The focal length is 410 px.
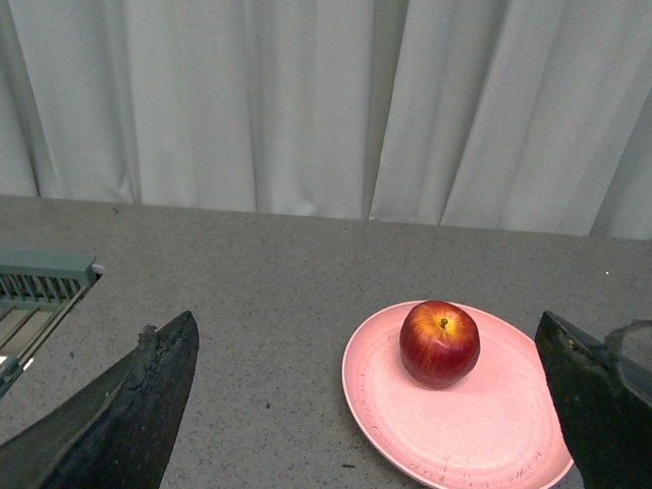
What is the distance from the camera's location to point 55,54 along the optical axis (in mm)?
586

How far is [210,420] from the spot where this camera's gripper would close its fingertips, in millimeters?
331

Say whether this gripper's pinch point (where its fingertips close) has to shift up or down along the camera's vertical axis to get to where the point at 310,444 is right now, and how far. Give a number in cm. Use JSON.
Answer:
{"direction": "down", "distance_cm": 15.6}

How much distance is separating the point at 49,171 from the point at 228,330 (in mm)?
496

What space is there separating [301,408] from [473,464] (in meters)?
0.16

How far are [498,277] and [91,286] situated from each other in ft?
1.92

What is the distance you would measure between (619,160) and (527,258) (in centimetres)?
21.0

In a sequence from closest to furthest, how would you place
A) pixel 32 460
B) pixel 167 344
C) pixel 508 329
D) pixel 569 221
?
pixel 32 460 < pixel 167 344 < pixel 508 329 < pixel 569 221

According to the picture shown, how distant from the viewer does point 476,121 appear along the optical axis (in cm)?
59.7

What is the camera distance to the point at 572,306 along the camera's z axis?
1.820 feet

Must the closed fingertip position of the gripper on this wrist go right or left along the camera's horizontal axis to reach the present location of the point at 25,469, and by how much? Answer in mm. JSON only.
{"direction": "left", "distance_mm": 52}

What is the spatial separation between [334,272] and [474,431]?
0.918 feet

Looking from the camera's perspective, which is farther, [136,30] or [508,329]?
[136,30]

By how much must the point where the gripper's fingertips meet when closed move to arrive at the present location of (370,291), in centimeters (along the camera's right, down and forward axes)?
(5.0, 3.8, 45.0)

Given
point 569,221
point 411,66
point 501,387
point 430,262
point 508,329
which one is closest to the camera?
point 501,387

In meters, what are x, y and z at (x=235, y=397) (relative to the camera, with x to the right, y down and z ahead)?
(-0.089, 0.145, 0.400)

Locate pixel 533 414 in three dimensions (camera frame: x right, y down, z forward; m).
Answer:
(0.202, 0.160, 0.393)

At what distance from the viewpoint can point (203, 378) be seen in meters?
0.42

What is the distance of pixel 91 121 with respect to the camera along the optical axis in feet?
2.11

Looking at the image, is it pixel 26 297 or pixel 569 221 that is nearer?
pixel 26 297

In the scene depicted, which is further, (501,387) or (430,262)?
(430,262)

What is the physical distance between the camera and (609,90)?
1.901ft

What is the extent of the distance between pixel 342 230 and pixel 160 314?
12.53 inches

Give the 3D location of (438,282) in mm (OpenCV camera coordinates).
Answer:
(161, 46, 580)

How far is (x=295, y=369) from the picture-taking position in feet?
1.42

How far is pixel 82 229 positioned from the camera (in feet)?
2.11

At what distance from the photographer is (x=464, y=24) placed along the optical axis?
54.8cm
